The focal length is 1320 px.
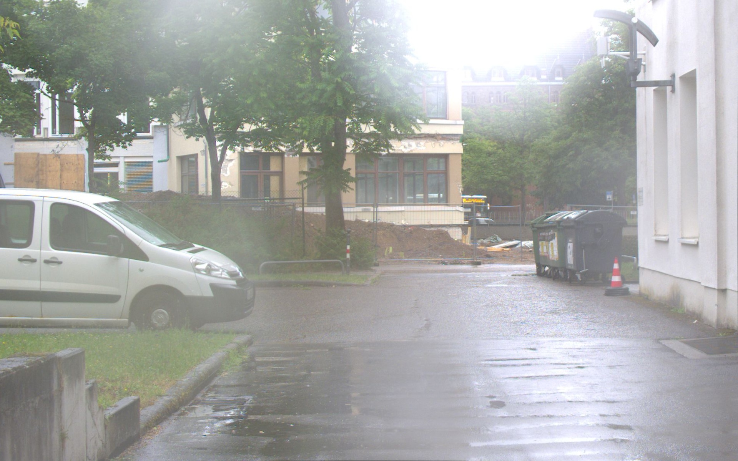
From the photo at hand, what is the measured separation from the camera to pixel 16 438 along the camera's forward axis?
6372mm

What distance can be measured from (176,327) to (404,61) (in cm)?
1763

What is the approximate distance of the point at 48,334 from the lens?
1521 centimetres

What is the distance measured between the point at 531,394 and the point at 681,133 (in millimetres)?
8670

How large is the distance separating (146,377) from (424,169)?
53346 mm

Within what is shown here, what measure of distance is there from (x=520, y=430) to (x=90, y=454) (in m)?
3.36

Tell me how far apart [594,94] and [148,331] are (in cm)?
6080

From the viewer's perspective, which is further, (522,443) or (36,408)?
(522,443)

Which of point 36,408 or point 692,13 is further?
point 692,13

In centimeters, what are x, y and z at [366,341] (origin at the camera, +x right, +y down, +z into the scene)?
(0, 139, 1600)

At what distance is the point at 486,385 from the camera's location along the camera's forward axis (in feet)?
39.1

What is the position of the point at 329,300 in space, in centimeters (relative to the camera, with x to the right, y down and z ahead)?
(-63, 125, 2224)

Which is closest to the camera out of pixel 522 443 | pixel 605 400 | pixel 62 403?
pixel 62 403

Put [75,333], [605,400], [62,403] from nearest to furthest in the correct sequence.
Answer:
[62,403], [605,400], [75,333]

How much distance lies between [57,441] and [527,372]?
6366 millimetres

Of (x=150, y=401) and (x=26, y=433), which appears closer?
(x=26, y=433)

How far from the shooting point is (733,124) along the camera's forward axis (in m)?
15.6

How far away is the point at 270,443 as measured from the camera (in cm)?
917

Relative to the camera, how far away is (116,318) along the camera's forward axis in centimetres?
1592

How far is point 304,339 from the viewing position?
52.7ft

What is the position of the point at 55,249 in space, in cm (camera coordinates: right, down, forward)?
(-378, 28, 1599)

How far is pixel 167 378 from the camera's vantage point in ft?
38.0

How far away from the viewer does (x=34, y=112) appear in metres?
31.5
